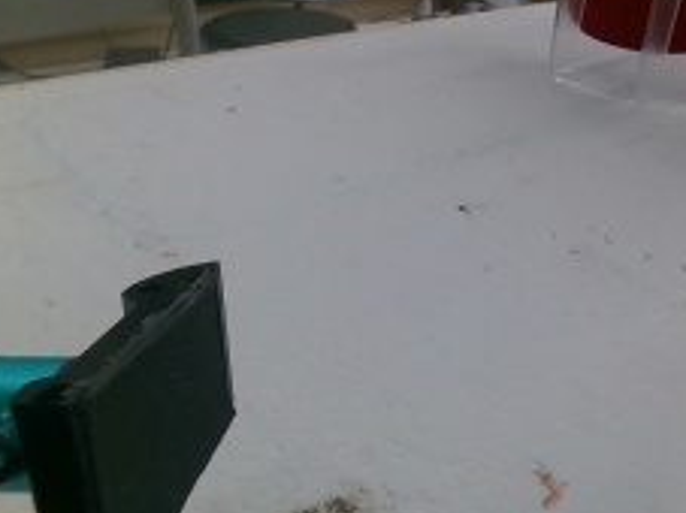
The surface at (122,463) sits 7 centimetres from the camera.
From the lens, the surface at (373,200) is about 28 centimetres away.
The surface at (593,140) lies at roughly 33 centimetres from the camera.
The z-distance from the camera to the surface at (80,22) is 188 centimetres.
